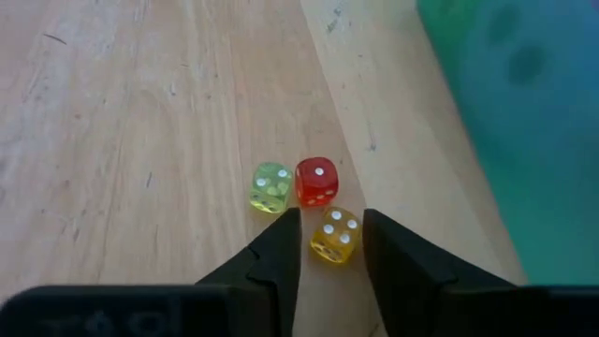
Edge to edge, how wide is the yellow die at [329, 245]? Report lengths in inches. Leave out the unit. 0.6
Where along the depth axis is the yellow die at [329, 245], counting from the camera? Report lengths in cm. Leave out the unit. 10.0
